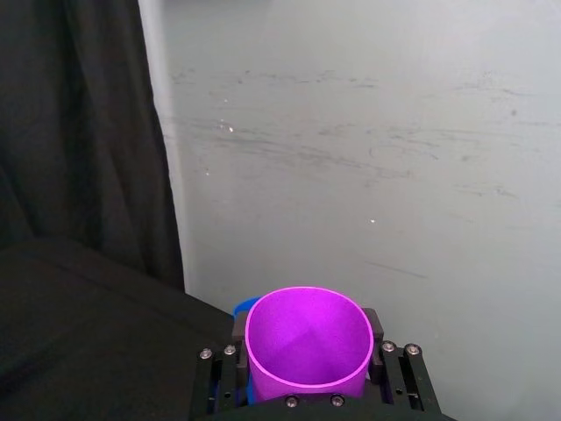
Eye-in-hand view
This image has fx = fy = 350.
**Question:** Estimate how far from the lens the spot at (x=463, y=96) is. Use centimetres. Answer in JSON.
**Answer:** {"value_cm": 48.6}

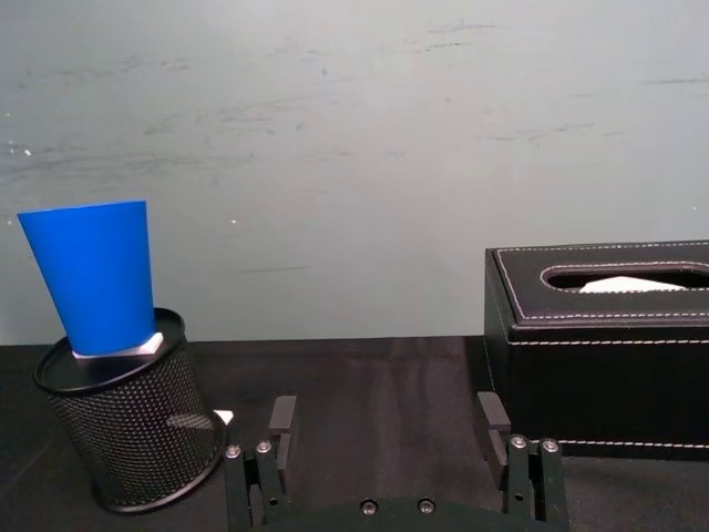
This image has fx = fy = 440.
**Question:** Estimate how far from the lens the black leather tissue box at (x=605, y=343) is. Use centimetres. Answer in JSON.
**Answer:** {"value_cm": 24.0}

